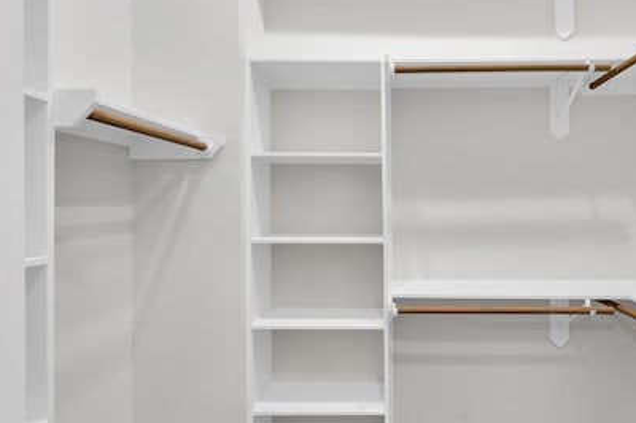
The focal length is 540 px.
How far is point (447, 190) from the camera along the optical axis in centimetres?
221

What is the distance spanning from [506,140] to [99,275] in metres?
1.58

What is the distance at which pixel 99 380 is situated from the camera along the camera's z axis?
69.4 inches

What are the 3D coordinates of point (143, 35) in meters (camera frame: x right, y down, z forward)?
(-0.59, -0.61, 1.96)

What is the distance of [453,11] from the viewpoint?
2178 mm

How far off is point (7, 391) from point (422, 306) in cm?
178

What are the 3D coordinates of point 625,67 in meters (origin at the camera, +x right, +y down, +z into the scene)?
(1.02, -0.48, 1.66)

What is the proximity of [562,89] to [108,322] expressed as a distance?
187 centimetres

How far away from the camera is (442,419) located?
222 centimetres

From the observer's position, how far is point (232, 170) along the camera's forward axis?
6.36 ft

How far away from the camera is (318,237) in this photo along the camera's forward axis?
1.98 m

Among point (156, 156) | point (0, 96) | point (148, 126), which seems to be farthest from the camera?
point (156, 156)

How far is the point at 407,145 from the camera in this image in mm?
2228

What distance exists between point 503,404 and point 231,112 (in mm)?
1596

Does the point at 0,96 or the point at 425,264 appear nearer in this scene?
the point at 0,96

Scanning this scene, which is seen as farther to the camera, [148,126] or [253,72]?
[253,72]

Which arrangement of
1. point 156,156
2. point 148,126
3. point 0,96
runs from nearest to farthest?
point 0,96 < point 148,126 < point 156,156

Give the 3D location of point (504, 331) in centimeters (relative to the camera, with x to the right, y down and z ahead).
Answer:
(78, 50, 218)

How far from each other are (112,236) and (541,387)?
174cm

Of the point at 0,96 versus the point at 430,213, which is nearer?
the point at 0,96

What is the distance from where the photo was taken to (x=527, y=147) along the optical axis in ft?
7.07

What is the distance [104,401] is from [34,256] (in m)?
0.85

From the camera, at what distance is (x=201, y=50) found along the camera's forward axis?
6.39 ft
